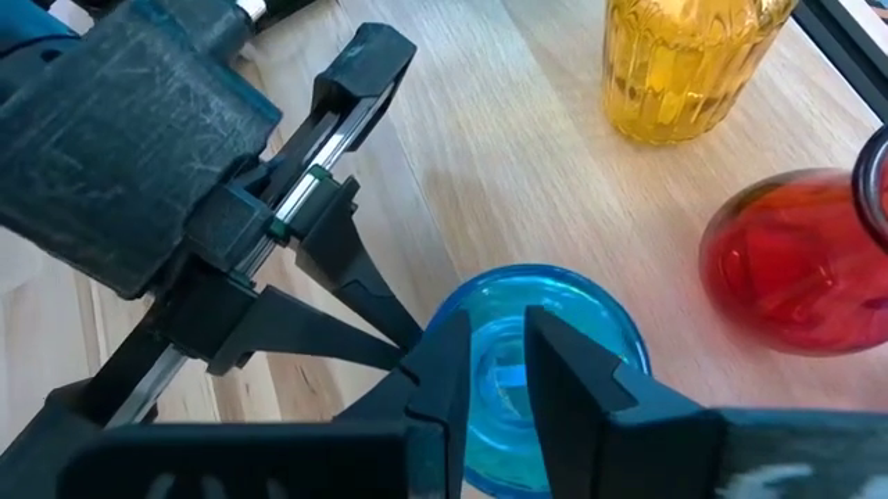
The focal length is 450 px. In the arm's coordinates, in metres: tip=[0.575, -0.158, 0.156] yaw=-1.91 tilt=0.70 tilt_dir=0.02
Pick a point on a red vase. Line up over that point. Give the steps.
Red vase: at (794, 257)
Where the gripper would land: (542, 352)
Error right in the picture ~ 0.085 m
Error up in the picture ~ 0.025 m
Picture right, in the arm's axes = (cos(yaw), sin(yaw)) = (cos(-1.91), sin(-1.91)) = (-0.333, -0.943)
Picture up, in the arm's axes = (-sin(yaw), cos(yaw)) = (0.943, -0.333)
Move = error right * picture right + error up * picture up = 0.085 * (-0.333, -0.943) + 0.025 * (0.943, -0.333) = (-0.005, -0.088) m
Goal = tip + move = (0.575, -0.158) + (-0.005, -0.088) = (0.570, -0.246) m
Distance to move = sqrt((-0.005)**2 + (-0.088)**2) = 0.088 m
Lined up to begin with (within 0.02 m)? 0.088 >= 0.02, so no
